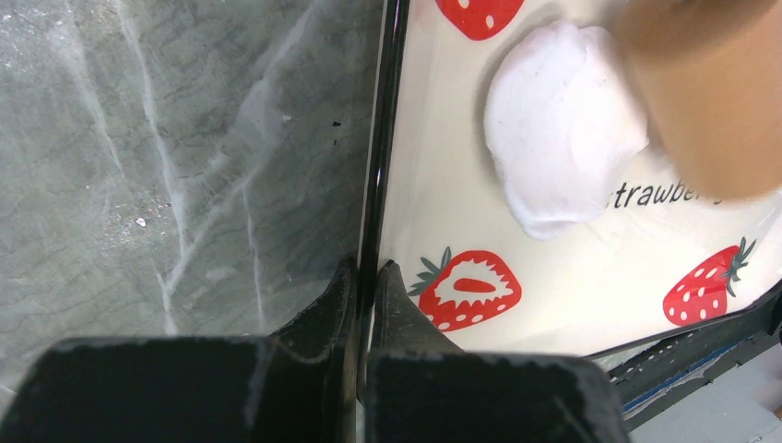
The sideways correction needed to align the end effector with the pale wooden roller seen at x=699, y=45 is 3.6 in to the right.
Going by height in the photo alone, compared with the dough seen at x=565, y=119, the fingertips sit lower.
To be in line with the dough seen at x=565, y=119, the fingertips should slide 2.5 in to the right.
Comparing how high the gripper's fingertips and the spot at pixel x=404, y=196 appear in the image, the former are lower.
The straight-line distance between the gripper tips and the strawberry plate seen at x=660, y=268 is 7.3 in.
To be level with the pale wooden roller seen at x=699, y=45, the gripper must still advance 1.0 in.
